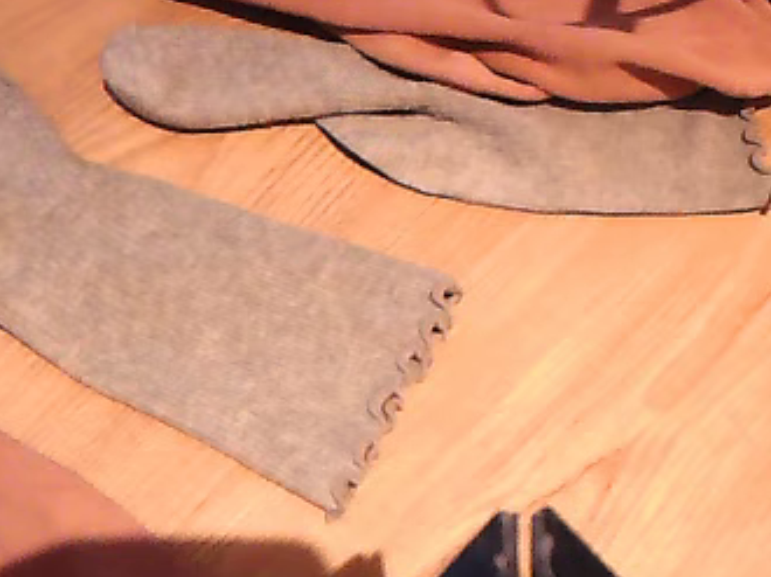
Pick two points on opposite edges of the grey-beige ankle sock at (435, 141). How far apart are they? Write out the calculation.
Physical size ≈ 4.0 cm
Edges: (426, 193), (445, 87)
Size in the image = sqrt((445 - 426)^2 + (193 - 87)^2) = 108 px
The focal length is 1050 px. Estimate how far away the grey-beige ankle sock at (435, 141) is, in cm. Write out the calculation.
Depth = focal length * physical size / size in the image = 1050 * 4.0 / 108 = 38.9 cm
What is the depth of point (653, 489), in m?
0.33
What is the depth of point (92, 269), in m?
0.33
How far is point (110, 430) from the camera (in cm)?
31.7
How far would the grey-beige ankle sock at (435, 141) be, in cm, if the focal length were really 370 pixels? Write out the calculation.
Depth = focal length * physical size / size in the image = 370 * 4.0 / 108 = 13.7 cm
